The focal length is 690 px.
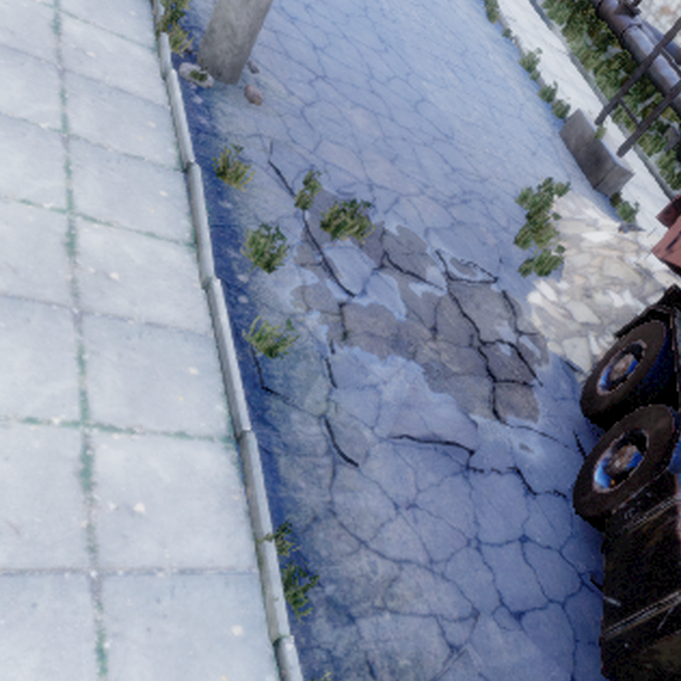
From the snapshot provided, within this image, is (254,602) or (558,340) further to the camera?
(558,340)

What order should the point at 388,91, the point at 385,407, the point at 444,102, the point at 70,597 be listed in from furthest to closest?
the point at 444,102
the point at 388,91
the point at 385,407
the point at 70,597

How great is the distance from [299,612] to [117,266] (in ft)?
9.81

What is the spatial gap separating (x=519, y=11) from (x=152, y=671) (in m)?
20.4

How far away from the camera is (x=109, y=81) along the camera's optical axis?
23.8ft

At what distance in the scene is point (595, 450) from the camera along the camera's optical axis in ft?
21.8

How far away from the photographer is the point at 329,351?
6.16m

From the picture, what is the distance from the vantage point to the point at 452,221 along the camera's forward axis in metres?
9.25

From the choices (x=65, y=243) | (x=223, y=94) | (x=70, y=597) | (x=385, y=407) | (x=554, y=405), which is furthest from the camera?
(x=223, y=94)

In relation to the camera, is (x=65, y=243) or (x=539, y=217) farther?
(x=539, y=217)

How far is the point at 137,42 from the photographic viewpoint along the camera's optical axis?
8.04 meters

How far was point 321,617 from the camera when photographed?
4.25m

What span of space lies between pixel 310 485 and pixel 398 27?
1061cm

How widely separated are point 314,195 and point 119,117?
197cm

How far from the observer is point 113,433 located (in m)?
4.49

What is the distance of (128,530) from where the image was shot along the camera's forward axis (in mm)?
4058

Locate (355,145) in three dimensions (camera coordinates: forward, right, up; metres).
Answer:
(9.19, 0.24, 2.31)

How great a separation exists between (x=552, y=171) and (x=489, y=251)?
4540 mm

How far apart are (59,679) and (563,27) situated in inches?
918

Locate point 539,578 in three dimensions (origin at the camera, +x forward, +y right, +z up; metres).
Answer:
(5.51, 1.70, -2.03)

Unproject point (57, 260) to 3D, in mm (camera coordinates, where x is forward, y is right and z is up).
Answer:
(5301, -2003, 511)

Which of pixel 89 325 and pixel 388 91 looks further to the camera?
pixel 388 91

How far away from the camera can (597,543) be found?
245 inches
